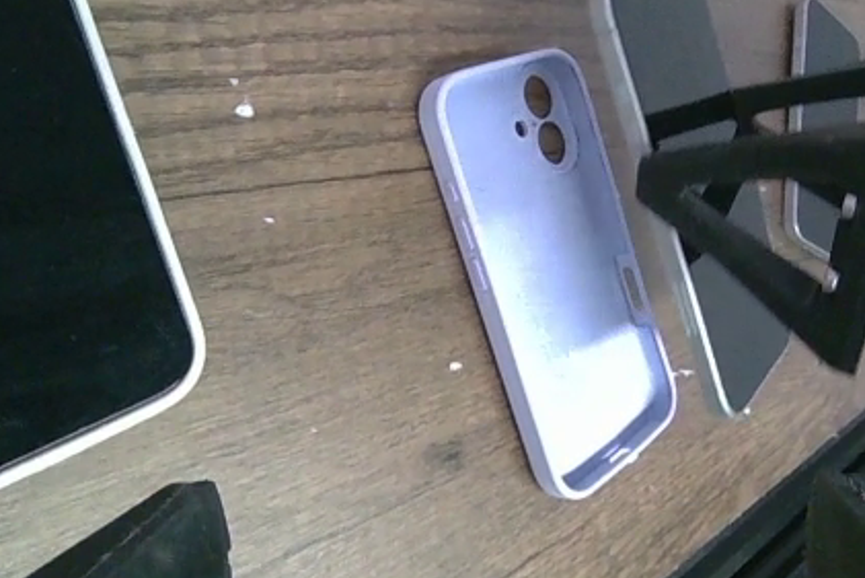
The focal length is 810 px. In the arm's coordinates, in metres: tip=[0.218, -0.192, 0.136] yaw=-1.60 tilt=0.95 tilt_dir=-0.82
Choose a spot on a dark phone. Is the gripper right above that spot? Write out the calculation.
Dark phone: at (17, 313)
Where the gripper would land: (125, 454)
Error right in the picture ≈ -0.028 m
Error up in the picture ≈ 0.030 m
Picture right, in the arm's axes = (cos(yaw), sin(yaw)) = (cos(-1.60), sin(-1.60)) = (-0.029, -1.000)
Picture up, in the arm's axes = (-sin(yaw), cos(yaw)) = (1.000, -0.029)
Move = error right × picture right + error up × picture up = -0.028 × (-0.029, -1.000) + 0.030 × (1.000, -0.029) = (0.031, 0.027) m
Goal = tip + move = (0.218, -0.192) + (0.031, 0.027) = (0.249, -0.165) m
Distance to move = √(0.031² + 0.027²) = 0.041 m
Lined up (within 0.02 m)? 0.041 ≥ 0.02, so no
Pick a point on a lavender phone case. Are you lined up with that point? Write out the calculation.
Lavender phone case: at (537, 225)
Where the gripper would land: (125, 454)
Error right in the picture ≈ 0.136 m
Error up in the picture ≈ 0.070 m
Picture right, in the arm's axes = (cos(yaw), sin(yaw)) = (cos(-1.60), sin(-1.60)) = (-0.029, -1.000)
Picture up, in the arm's axes = (-sin(yaw), cos(yaw)) = (1.000, -0.029)
Move = error right × picture right + error up × picture up = 0.136 × (-0.029, -1.000) + 0.070 × (1.000, -0.029) = (0.066, -0.138) m
Goal = tip + move = (0.218, -0.192) + (0.066, -0.138) = (0.284, -0.330) m
Distance to move = √(0.066² + (-0.138)²) = 0.153 m
Lined up (within 0.02 m)? 0.153 ≥ 0.02, so no
